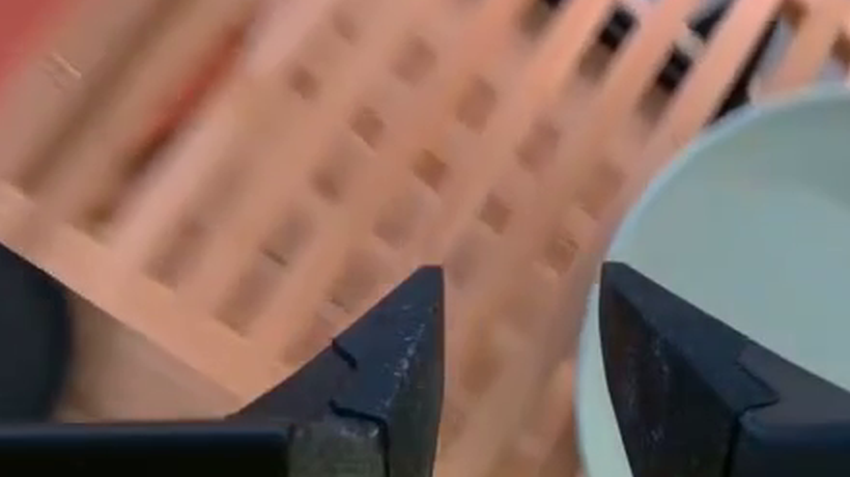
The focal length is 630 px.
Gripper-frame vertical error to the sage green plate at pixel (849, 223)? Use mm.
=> 39mm down
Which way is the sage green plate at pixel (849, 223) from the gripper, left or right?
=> right
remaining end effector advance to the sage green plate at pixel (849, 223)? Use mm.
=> roughly 116mm
